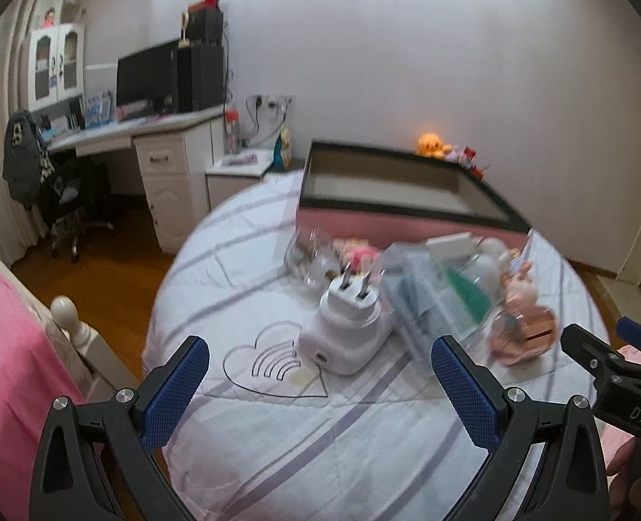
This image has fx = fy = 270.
| less depth (the point at x=212, y=189 vs the white plug adapter seen at x=346, y=330) | The white plug adapter seen at x=346, y=330 |
| camera-to-point at x=384, y=54 distance | 1.07 m |
| estimated depth of the point at x=333, y=414 | 0.14 m |
| Distance (the point at x=212, y=189, the white plug adapter seen at x=346, y=330) | 1.29 m |
| depth at the point at x=254, y=72 | 1.19 m |
